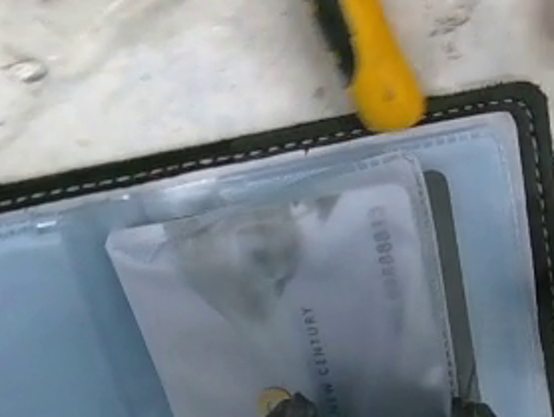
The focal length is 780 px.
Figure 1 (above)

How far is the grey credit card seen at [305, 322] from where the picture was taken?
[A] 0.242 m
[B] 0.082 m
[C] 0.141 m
C
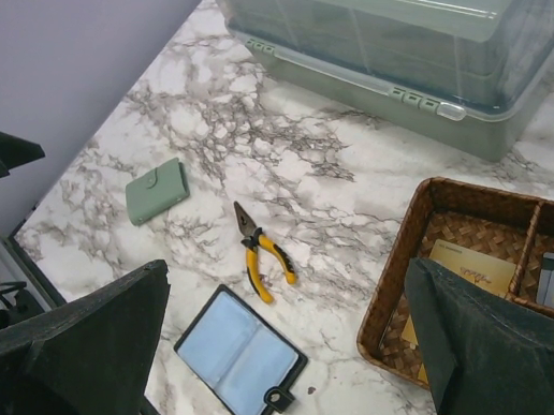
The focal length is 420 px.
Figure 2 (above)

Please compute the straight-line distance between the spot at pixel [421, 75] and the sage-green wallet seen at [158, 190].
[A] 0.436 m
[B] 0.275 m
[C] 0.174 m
A
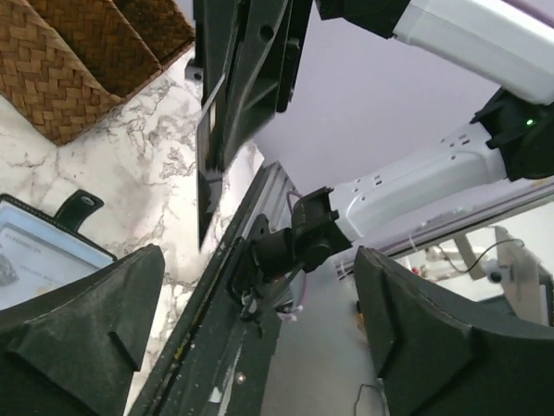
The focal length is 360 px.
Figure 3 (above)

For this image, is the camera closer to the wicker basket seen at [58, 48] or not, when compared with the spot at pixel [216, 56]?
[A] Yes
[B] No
B
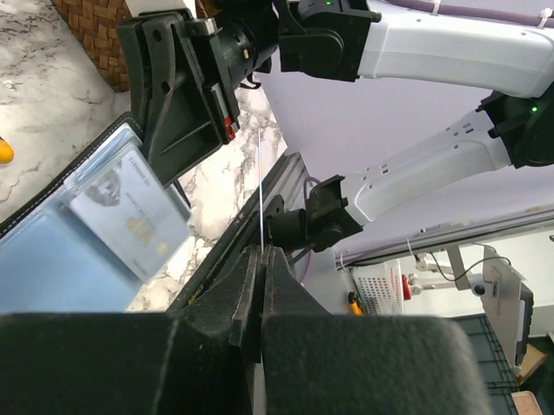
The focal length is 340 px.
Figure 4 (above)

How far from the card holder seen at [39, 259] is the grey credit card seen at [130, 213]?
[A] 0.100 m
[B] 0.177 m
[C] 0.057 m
C
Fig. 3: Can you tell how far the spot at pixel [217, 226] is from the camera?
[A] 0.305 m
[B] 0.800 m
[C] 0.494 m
C
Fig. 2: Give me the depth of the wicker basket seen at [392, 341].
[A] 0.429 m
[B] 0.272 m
A
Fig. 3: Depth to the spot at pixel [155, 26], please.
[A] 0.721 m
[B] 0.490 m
B
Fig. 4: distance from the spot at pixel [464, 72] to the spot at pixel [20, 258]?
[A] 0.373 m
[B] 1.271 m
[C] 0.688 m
A
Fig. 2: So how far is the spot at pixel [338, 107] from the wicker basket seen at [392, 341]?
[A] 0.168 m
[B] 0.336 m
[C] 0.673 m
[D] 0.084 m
B
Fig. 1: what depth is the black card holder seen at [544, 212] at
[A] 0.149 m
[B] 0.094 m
A
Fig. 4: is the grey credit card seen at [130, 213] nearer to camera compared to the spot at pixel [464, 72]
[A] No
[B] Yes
B
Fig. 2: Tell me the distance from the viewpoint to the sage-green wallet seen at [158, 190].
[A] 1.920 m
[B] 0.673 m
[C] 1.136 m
B
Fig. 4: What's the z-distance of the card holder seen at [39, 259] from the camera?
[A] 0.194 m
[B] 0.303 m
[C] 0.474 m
A
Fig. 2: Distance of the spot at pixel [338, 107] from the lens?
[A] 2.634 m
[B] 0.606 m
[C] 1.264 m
B
